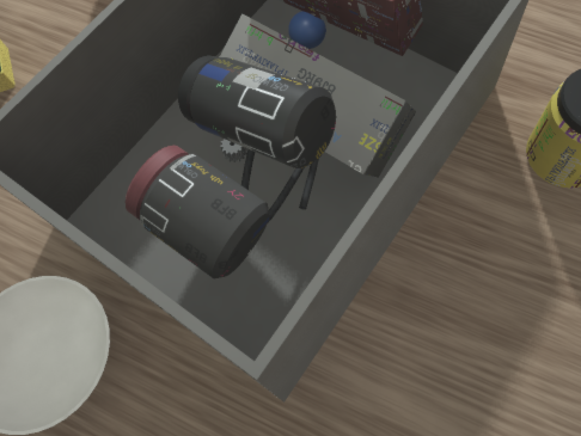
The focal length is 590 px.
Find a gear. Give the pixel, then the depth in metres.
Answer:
(232,151), 0.619 metres

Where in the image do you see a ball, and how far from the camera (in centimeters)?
(306, 30), 59.1 centimeters

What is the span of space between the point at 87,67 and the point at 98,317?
0.230 m

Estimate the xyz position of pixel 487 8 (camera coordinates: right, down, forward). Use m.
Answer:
(0.187, -0.198, 0.542)

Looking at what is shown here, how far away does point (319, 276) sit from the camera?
409 millimetres

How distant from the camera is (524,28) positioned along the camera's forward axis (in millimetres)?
668

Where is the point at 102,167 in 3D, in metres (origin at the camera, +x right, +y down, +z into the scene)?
(-0.198, -0.054, 0.629)

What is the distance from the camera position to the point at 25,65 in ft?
2.343

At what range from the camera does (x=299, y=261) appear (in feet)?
1.932

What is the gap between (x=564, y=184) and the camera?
58.1 cm

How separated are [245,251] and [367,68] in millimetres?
294

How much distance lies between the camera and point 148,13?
553mm

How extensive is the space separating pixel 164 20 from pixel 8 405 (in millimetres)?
384

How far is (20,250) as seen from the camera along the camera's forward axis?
0.625 metres

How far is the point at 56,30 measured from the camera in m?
0.730
